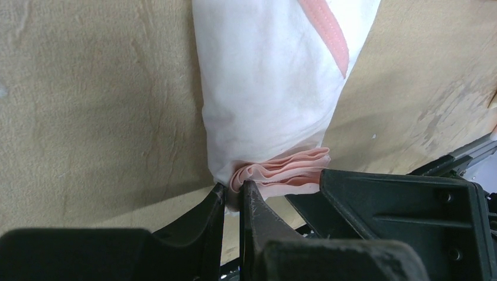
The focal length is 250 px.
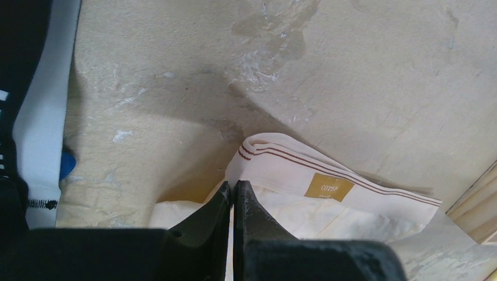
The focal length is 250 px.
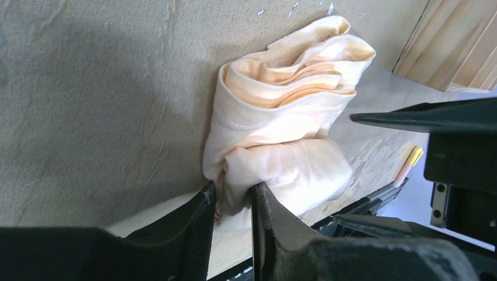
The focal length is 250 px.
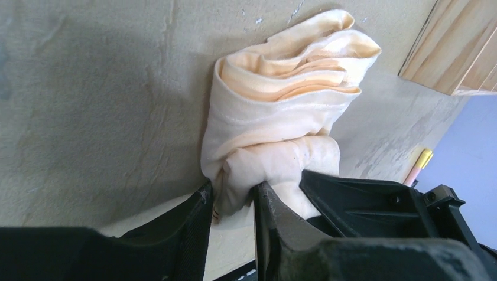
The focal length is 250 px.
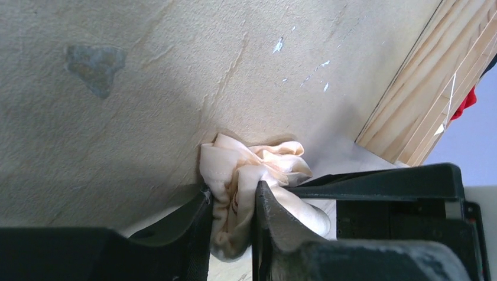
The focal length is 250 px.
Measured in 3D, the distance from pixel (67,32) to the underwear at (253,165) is 0.103 m.
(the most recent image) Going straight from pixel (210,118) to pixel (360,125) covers 0.219 m.
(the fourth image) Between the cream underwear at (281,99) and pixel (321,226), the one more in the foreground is the cream underwear at (281,99).
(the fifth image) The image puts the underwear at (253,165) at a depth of 0.147 m.
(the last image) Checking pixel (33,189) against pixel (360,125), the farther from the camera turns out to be pixel (360,125).
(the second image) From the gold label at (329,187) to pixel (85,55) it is 0.214 m.
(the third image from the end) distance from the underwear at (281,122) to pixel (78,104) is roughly 0.094 m
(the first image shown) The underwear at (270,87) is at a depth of 0.118 m.
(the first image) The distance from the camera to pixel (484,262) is 0.121 m.
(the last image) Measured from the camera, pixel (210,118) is 0.123 m away.
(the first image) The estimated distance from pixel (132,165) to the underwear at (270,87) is 0.073 m.
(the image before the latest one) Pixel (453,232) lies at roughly 0.151 m from the camera.
